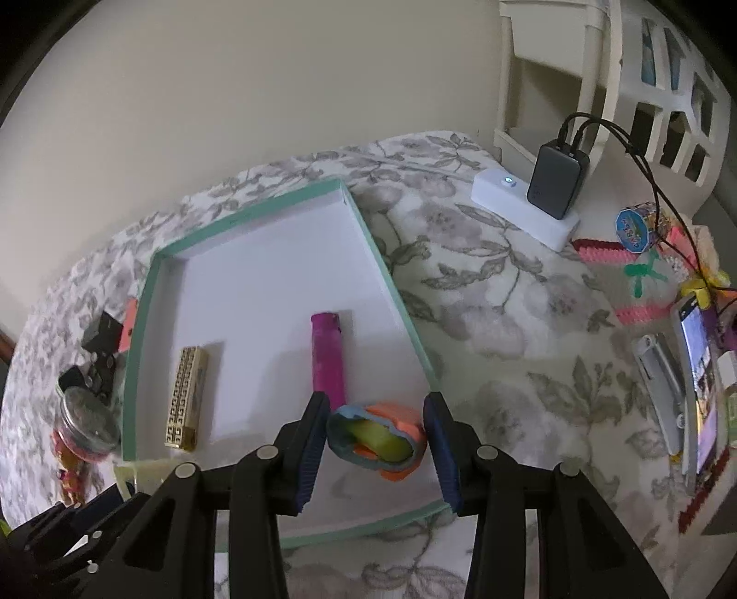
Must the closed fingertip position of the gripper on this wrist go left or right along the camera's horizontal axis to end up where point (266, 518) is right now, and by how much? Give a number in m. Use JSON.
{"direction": "left", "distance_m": 0.027}

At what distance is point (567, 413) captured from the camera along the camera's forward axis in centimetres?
15.4

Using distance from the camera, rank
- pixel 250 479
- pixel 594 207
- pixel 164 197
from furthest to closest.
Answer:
pixel 164 197 > pixel 594 207 > pixel 250 479

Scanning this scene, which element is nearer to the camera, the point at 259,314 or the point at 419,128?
the point at 259,314

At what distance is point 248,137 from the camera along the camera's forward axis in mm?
352

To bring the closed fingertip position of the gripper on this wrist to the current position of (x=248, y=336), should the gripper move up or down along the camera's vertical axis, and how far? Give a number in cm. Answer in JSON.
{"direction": "up", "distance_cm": 2.7}

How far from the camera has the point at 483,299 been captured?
210mm

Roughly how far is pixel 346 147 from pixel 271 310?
31.5 centimetres

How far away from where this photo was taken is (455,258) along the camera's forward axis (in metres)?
0.23

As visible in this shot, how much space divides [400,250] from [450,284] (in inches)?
2.19

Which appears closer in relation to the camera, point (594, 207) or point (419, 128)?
point (594, 207)

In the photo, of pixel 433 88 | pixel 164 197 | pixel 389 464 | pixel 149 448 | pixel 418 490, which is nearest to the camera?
pixel 389 464

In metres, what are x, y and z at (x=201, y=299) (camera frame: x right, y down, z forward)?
(-0.166, -0.024, 0.238)

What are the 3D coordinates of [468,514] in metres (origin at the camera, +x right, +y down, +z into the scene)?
(0.028, 0.056, 0.067)

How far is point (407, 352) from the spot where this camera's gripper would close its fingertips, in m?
0.07

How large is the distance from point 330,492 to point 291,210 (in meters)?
0.27

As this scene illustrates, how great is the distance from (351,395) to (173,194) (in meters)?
0.50

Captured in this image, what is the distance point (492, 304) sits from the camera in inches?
8.13

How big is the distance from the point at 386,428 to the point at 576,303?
0.20 m

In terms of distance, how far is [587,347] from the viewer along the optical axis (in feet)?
0.58

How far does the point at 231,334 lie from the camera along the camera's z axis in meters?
0.21

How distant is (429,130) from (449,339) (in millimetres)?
399

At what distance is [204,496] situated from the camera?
6.3 centimetres

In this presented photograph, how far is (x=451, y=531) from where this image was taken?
5.05 inches

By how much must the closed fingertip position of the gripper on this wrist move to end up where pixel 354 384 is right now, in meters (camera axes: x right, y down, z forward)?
(-0.013, 0.002, 0.052)

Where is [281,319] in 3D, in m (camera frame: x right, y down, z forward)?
(-0.072, -0.004, 0.215)
